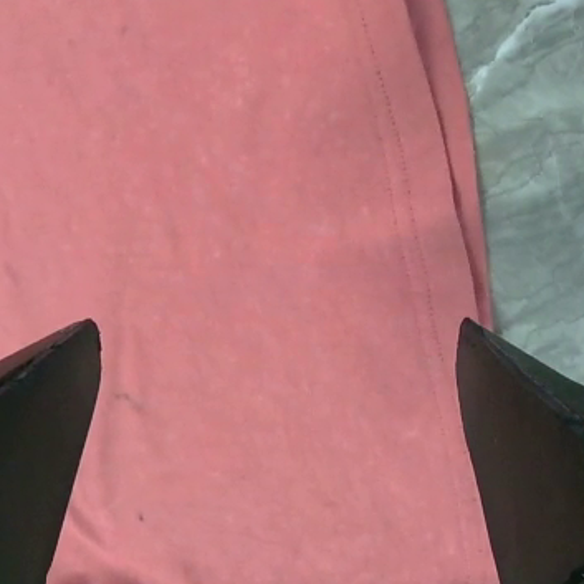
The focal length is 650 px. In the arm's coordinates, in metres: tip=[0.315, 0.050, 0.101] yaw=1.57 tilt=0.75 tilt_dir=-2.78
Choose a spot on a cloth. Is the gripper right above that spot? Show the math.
Cloth: at (149, 101)
Going straight down, the gripper lands at: (364, 266)
Offset right in the picture: about -0.083 m
Offset up in the picture: about 0.060 m
Picture right, in the arm's axes = (cos(yaw), sin(yaw)) = (cos(1.57), sin(1.57)) = (0.001, 1.000)
Picture up, in the arm's axes = (-sin(yaw), cos(yaw)) = (-1.000, 0.001)
Move = offset right * picture right + offset up * picture up = -0.083 * (0.001, 1.000) + 0.060 * (-1.000, 0.001) = (-0.060, -0.083) m
New position = tip + move = (0.315, 0.050) + (-0.060, -0.083) = (0.255, -0.033) m
Distance to move = sqrt((-0.060)^2 + (-0.083)^2) = 0.102 m
Lined up (within 0.02 m)? 0.102 >= 0.02, so no
